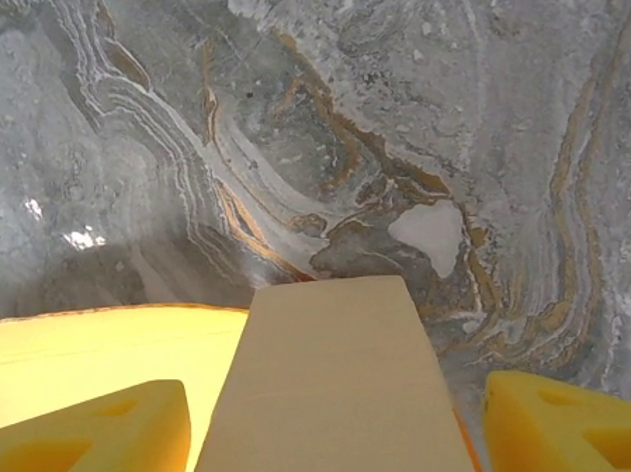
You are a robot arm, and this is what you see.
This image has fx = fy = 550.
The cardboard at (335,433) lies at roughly 0.079 metres from the camera.
